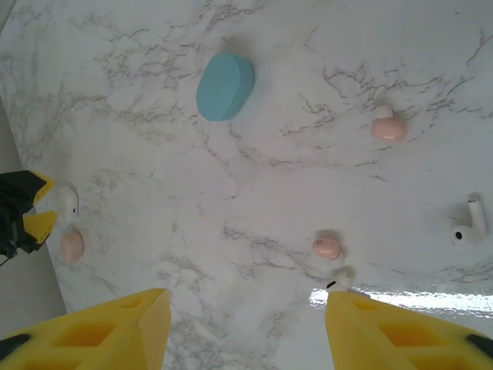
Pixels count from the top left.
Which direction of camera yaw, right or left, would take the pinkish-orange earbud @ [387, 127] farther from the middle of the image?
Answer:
left
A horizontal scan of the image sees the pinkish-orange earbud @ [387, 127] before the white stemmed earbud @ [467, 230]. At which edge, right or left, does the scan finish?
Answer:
right
